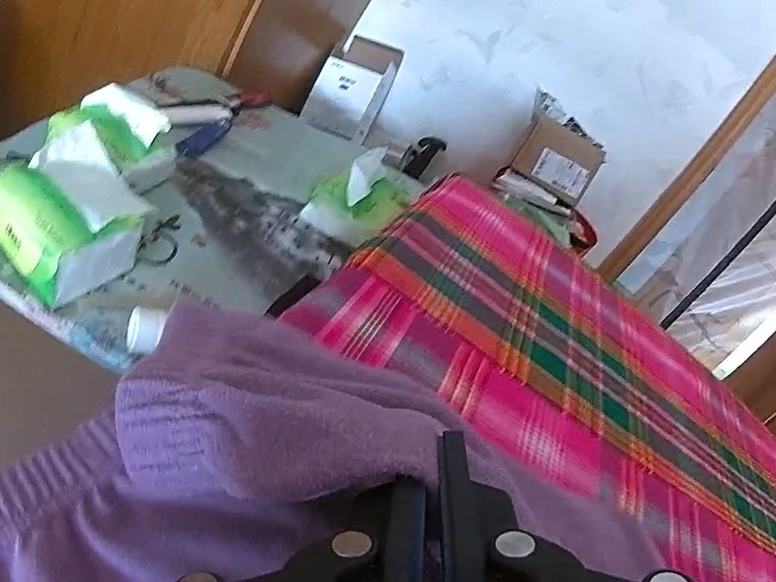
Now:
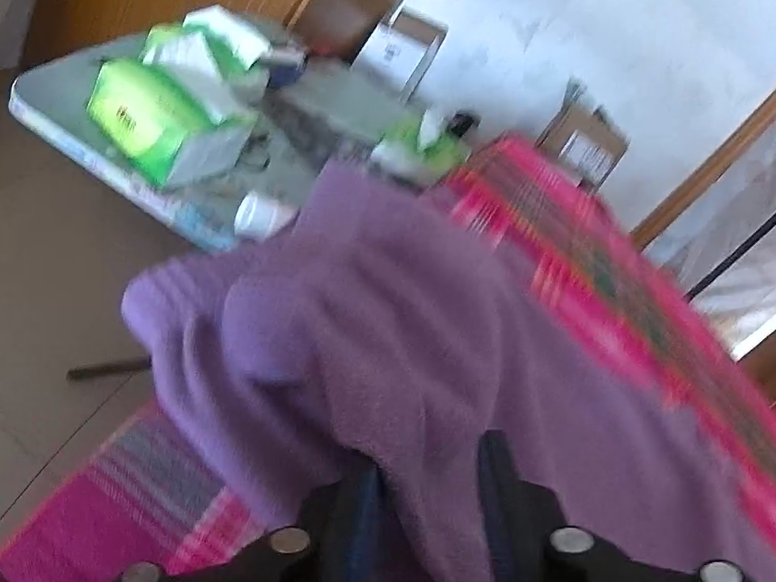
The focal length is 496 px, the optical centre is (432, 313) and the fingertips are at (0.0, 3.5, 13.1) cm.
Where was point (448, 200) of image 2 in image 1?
[328, 307]
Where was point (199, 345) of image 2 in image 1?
out of view
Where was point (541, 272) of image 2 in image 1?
[452, 374]
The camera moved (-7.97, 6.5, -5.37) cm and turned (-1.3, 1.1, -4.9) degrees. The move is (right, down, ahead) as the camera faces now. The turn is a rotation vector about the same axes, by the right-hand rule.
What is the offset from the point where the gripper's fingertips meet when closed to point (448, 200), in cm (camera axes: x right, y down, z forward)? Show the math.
Same point in image 1: (328, 307)
Lens distortion: small
With the camera's turn undone = (328, 307) rotated by (1.3, -1.1, 4.9) degrees = (319, 286)
Parallax in x = 319 - 448 = -129 px
Pixels from centre = 319 - 432 = -113 px
Depth = (focal length * move right - pixels from centre * move ahead) / parallax = (496 * (-7.97) - (-113) * (-5.37)) / (-129) = (-3953.12 - 606.81) / (-129) = -4559.93 / (-129) = 35.3 cm
Right of the camera ~ 1.1 cm
Down from the camera ~ -8.2 cm
Offset = (right, down, depth) - fingertips = (1.1, -8.2, 35.3) - (0.0, 3.5, 13.1) = (1.1, -11.7, 22.2) cm
Is that point where the fingertips would close? no
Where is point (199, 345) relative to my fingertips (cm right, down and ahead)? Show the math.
Same point in image 1: out of view, so can't triangulate
Depth by eye ~ 14.5 cm
Right of the camera ~ -7.4 cm
Down from the camera ~ 1.0 cm
Offset = (right, down, depth) - fingertips = (-7.4, 1.0, 14.5) - (0.0, 3.5, 13.1) = (-7.4, -2.5, 1.4) cm
Is that point where the fingertips would close? no
